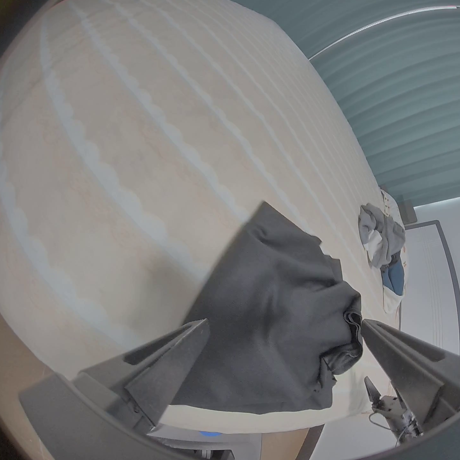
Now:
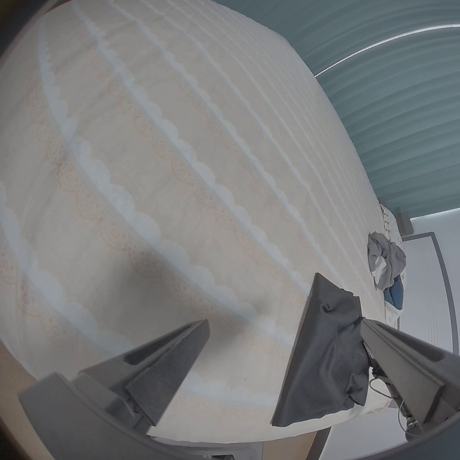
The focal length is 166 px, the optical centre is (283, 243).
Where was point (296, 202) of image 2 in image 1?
[239, 122]
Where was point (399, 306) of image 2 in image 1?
[399, 292]
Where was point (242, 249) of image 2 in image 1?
[143, 139]
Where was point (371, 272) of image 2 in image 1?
[364, 245]
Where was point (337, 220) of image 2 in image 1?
[308, 166]
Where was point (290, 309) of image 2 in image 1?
[201, 227]
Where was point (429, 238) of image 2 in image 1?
[433, 226]
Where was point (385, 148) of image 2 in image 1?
[385, 131]
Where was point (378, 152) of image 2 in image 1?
[377, 136]
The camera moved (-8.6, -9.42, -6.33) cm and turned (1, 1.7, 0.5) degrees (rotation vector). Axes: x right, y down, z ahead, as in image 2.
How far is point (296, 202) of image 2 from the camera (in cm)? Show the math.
Same point in image 1: (239, 122)
Lens distortion: too large to triangulate
Depth: about 25.3 cm
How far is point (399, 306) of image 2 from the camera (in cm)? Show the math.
Same point in image 1: (399, 292)
Lens distortion: too large to triangulate
Depth: about 67.8 cm
